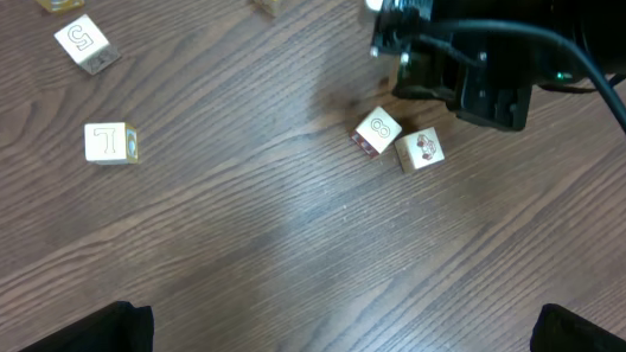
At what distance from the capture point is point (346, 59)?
366mm

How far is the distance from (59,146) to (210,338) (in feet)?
0.684

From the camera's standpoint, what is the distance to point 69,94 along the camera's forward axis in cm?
33.9

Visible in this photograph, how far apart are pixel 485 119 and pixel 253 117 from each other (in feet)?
0.651

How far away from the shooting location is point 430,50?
260 millimetres

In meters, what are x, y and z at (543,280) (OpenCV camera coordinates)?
(0.227, 0.103, 0.365)

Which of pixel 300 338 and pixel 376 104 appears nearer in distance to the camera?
pixel 300 338

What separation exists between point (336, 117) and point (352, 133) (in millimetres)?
26

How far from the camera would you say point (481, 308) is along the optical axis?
0.357 m

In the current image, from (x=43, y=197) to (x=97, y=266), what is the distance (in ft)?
0.241

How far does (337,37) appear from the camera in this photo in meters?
0.367

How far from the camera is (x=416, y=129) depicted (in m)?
0.366

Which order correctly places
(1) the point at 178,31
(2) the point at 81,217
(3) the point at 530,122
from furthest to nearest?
(3) the point at 530,122 → (1) the point at 178,31 → (2) the point at 81,217

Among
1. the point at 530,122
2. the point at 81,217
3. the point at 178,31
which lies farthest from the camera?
the point at 530,122

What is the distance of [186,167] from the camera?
0.343 meters

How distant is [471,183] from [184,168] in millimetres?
267

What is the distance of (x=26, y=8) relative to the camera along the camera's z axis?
1.123ft

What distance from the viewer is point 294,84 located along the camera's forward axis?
359 millimetres

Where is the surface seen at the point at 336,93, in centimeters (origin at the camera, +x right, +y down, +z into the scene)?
(2.2, -7.7, 36.2)

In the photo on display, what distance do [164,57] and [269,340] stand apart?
10.55 inches

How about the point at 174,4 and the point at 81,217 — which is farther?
the point at 174,4

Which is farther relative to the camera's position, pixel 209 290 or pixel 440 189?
pixel 440 189

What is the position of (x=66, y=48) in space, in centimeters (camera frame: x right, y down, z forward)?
(-19.4, -10.1, 31.2)
